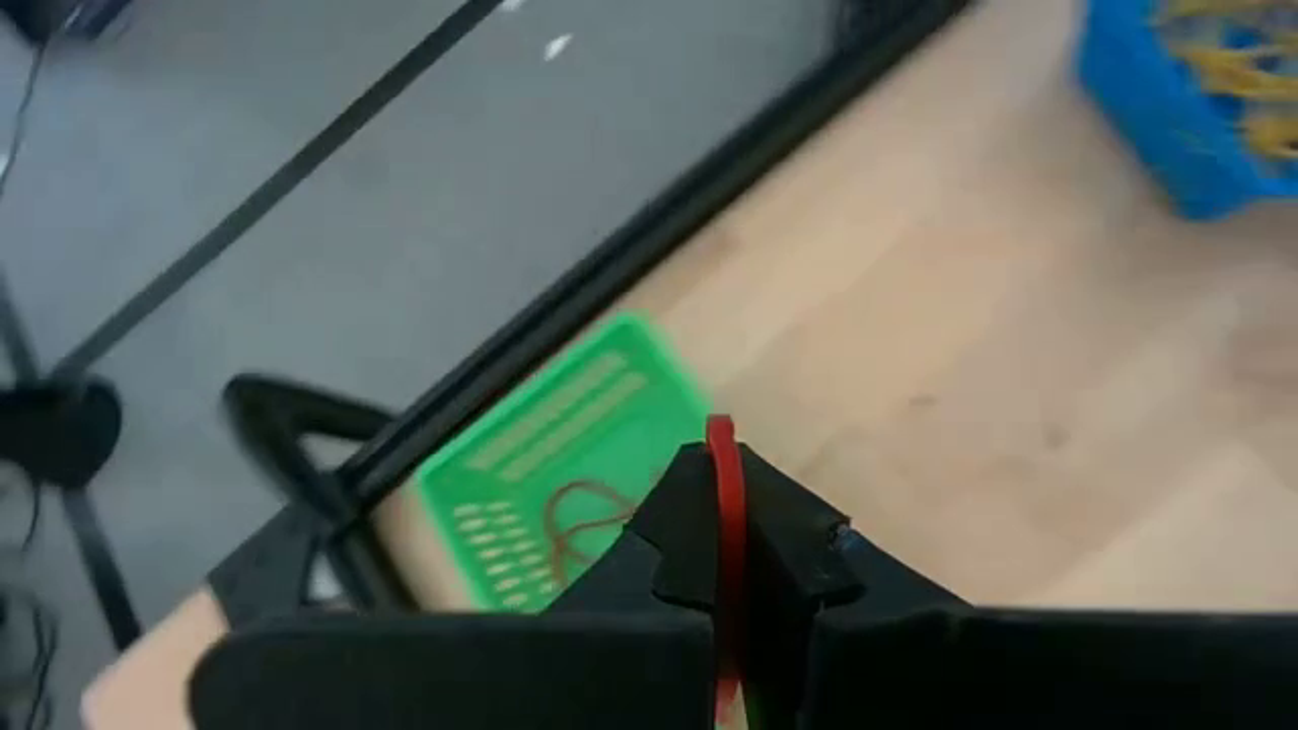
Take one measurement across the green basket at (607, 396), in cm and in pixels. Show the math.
Real span ≈ 11.3 cm
Opposite edges: (452, 561), (687, 371)
Span in the image = √((687 - 452)² + (561 - 371)²) = 302 px
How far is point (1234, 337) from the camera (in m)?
0.25
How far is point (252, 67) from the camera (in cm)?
159.5
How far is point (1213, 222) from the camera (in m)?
0.26
